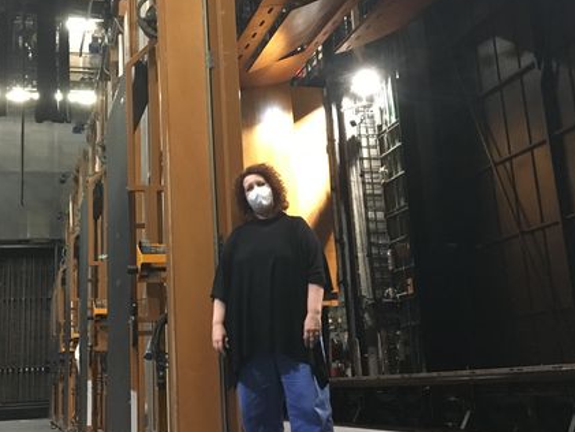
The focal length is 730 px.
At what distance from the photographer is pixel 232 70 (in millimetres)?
3556

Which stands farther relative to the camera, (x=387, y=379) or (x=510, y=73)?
(x=510, y=73)

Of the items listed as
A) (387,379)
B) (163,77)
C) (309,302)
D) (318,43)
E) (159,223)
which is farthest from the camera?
(318,43)

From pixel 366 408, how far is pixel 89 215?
439 centimetres

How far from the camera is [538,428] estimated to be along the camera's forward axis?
20.2 ft

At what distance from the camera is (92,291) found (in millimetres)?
5915

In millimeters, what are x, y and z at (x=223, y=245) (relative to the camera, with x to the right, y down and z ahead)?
(-295, 134, 3322)

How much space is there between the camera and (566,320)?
9.85m

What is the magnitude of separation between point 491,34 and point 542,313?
4.12 metres

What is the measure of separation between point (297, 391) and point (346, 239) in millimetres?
9387

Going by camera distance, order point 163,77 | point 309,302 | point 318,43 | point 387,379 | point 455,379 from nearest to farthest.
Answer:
point 309,302
point 163,77
point 455,379
point 387,379
point 318,43

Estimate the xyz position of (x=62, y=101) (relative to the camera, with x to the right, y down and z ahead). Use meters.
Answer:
(-4.83, -2.44, 15.11)

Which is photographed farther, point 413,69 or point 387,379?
point 413,69

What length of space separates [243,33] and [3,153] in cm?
960

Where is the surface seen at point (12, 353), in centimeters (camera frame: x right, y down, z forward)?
(-617, 309, 1605)

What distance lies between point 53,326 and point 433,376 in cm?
719

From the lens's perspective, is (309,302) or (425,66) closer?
(309,302)

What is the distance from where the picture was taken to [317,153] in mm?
11917

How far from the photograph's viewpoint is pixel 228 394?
327cm

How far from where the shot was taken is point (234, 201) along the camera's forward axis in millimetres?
3300

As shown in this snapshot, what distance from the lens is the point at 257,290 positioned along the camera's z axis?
2974 mm

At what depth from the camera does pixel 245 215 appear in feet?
10.4

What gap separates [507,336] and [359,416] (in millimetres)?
3019
